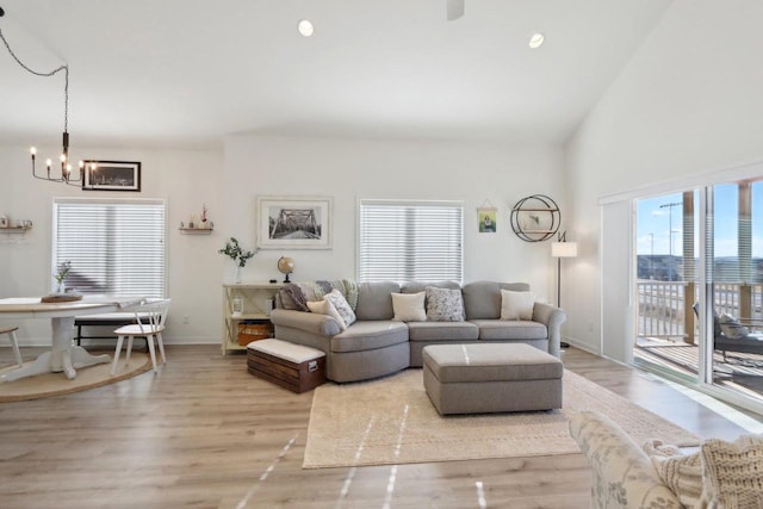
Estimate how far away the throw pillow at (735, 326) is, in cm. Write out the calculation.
Edge pixels: (720, 314), (745, 337)
Physical span ~ 30.9 cm
Apparent span = sqrt((745 - 720)**2 + (337 - 314)**2) = 34 px
Focal length ~ 370 px
Depth = focal length * physical span / apparent span = 370 * 30.9 / 34 = 336.3 cm
